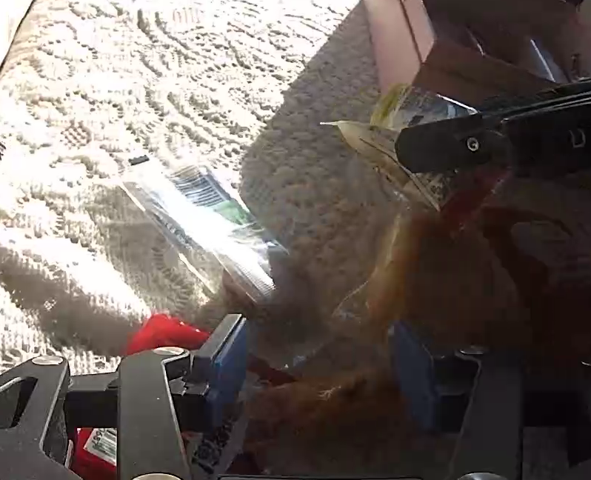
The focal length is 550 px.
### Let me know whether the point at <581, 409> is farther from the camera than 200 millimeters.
No.

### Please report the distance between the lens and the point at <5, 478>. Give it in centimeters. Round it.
6 centimeters.

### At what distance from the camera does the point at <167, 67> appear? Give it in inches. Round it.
12 inches.

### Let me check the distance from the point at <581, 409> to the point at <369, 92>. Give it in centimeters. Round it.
30 centimeters.

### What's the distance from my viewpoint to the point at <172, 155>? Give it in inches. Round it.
10 inches.

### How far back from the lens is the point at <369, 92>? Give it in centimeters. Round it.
35 centimeters.

